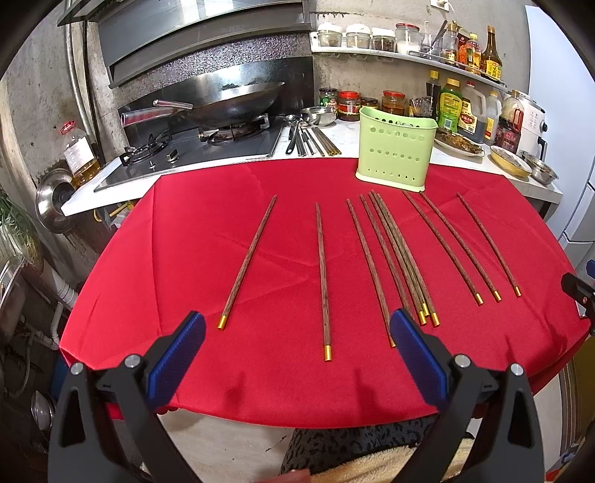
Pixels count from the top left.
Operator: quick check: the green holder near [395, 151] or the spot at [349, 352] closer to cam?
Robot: the spot at [349, 352]
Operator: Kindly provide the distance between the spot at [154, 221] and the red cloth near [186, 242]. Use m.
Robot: 0.120 m
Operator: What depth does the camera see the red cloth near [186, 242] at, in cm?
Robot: 33.3 cm
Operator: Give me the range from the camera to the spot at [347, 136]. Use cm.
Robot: 61.4 cm
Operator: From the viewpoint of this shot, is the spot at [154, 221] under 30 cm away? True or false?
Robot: false
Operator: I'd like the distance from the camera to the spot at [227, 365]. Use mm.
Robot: 203 mm
